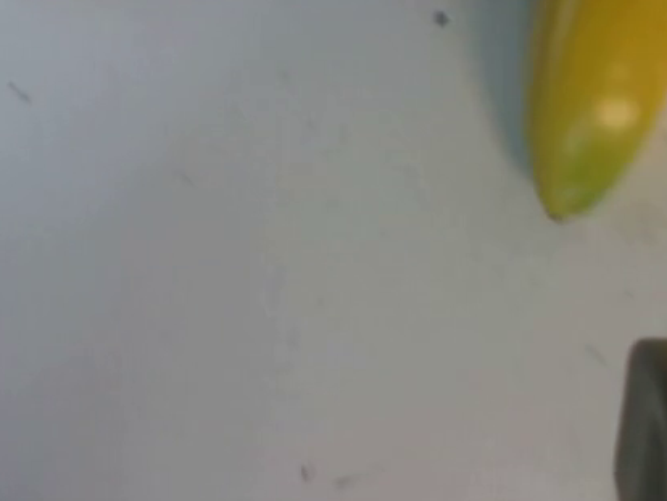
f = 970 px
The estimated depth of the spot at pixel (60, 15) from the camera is eleven inches.
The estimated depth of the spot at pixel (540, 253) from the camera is ten inches.
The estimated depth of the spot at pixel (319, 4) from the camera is ten inches.
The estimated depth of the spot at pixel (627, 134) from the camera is nine inches.
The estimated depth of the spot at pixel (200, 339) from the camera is eleven inches.
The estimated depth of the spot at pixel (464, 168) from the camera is ten inches.
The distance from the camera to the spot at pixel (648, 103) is nine inches.
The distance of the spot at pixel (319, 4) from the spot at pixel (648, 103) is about four inches.
